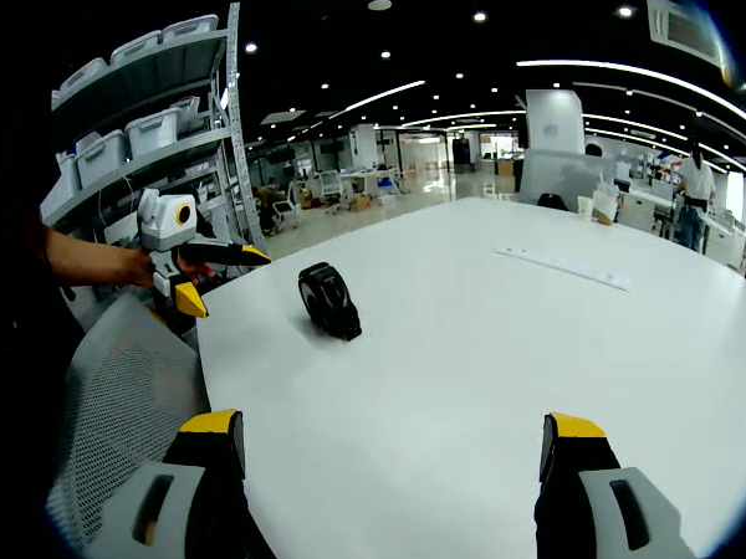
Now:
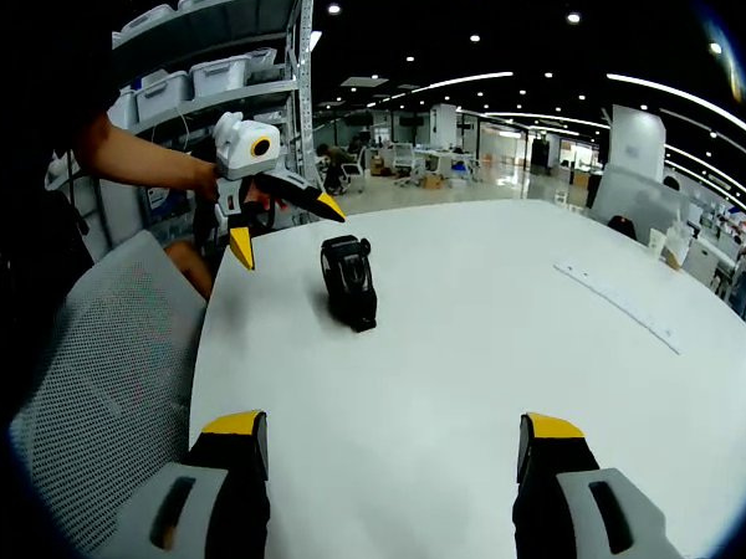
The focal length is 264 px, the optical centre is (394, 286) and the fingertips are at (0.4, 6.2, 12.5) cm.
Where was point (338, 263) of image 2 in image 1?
[320, 286]
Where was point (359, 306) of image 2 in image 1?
[344, 319]
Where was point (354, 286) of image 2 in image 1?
[338, 302]
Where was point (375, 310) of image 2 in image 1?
[358, 320]
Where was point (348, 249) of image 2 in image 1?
[325, 273]
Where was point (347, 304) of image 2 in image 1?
[334, 320]
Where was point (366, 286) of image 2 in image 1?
[345, 302]
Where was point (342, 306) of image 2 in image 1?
[329, 322]
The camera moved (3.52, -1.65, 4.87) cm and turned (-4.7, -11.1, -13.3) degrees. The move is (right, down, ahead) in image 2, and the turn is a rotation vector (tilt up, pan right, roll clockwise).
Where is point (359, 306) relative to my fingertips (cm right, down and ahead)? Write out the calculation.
Same point in image 1: (344, 319)
Lens distortion: small
With the camera's turn undone = (344, 319) rotated by (4.7, 11.1, 13.3) degrees = (392, 291)
Parallax in x = 392 - 359 = 33 px
Pixels from centre = 392 - 394 = -2 px
Depth = (focal length * move right - pixels from centre * move ahead) / parallax = (264 * 3.52 - (-2) * 4.87) / 33 = (929.28 - (-9.74)) / 33 = 939.02 / 33 = 28.5 cm
Right of the camera = (x - centre x) * depth / focal length = (359 - 394) * 28.5 / 264 = -3.8 cm
Down from the camera = (y - centre y) * depth / focal length = (306 - 286) * 28.5 / 264 = 2.2 cm
From the fingertips = (right, down, depth) - fingertips = (-3.8, 2.2, 28.5) - (0.4, 6.2, 12.5) = (-4.2, -4.0, 16.0) cm
Is that point where the fingertips would close? no
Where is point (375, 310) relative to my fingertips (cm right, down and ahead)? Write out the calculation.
Same point in image 1: (358, 320)
Lens distortion: small
With the camera's turn undone = (358, 320) rotated by (4.7, 11.1, 13.3) degrees = (405, 295)
Parallax in x = 405 - 375 = 30 px
Pixels from centre = 405 - 394 = 11 px
Depth = (focal length * move right - pixels from centre * move ahead) / parallax = (264 * 3.52 - 11 * 4.87) / 30 = (929.28 - 53.57) / 30 = 875.71 / 30 = 29.2 cm
Right of the camera = (x - centre x) * depth / focal length = (375 - 394) * 29.2 / 264 = -2.1 cm
Down from the camera = (y - centre y) * depth / focal length = (310 - 286) * 29.2 / 264 = 2.7 cm
From the fingertips = (right, down, depth) - fingertips = (-2.1, 2.7, 29.2) - (0.4, 6.2, 12.5) = (-2.5, -3.5, 16.7) cm
Is that point where the fingertips would close? no
